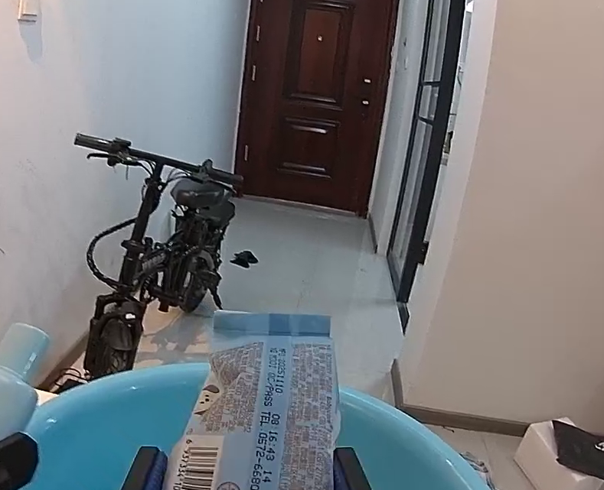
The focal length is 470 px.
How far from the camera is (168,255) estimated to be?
1.553m

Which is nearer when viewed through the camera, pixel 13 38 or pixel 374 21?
pixel 13 38

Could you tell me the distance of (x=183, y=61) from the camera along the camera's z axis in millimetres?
2335

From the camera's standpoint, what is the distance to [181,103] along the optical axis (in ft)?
7.953

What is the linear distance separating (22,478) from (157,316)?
1967 millimetres

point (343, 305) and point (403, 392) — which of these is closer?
point (403, 392)

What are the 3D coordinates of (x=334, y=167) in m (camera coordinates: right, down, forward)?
(0.275, -0.655, 3.932)

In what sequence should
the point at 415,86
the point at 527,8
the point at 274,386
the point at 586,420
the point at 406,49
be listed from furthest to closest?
the point at 406,49 > the point at 415,86 > the point at 586,420 > the point at 527,8 > the point at 274,386

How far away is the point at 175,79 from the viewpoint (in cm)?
227.2

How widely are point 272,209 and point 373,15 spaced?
185.5cm

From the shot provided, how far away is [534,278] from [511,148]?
0.413 metres

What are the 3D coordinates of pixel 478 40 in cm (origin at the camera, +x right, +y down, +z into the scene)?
(55.4, -65.9, 130.5)

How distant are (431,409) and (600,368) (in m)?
0.673

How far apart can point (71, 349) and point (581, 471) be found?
71.93 inches

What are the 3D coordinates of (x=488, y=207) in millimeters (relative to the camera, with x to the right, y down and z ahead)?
(555, -129, 1328)

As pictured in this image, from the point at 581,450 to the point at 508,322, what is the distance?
493 mm

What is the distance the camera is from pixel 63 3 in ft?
3.866

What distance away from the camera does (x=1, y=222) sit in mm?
1093

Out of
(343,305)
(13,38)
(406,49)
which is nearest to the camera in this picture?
(13,38)

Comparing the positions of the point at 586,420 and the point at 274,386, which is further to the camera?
the point at 586,420

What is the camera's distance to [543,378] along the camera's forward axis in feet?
4.820

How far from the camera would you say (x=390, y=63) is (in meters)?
3.617

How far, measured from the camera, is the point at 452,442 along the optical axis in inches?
58.52
